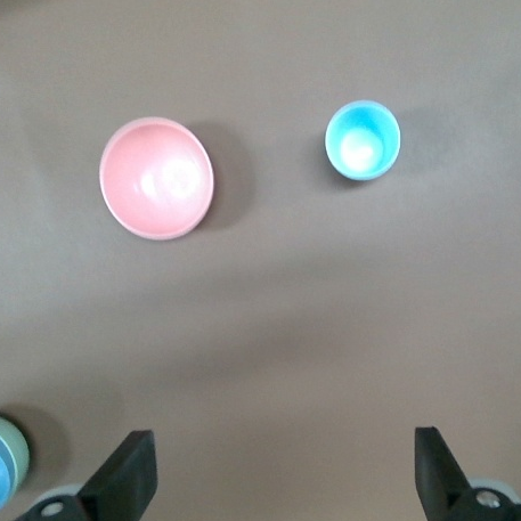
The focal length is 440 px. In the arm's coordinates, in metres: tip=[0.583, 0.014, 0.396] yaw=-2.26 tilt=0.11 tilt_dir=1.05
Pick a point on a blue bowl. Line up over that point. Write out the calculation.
Blue bowl: pixel (363, 131)
Where the gripper would land: (340, 277)
Error right in the image: about 0.028 m
Error up in the image: about 0.176 m
Image right, in the arm's axes = (cos(yaw), sin(yaw)) = (cos(-2.26), sin(-2.26)) = (-0.636, -0.772)
Image up, in the arm's axes = (-sin(yaw), cos(yaw)) = (0.772, -0.636)
Move = error right * image right + error up * image up = 0.028 * (-0.636, -0.772) + 0.176 * (0.772, -0.636) = (0.118, -0.134) m
Goal = tip + move = (0.583, 0.014) + (0.118, -0.134) = (0.701, -0.120) m
Length of the move = sqrt(0.118^2 + (-0.134)^2) = 0.179 m
Lined up before the move (within 0.02 m)? 0.179 >= 0.02, so no
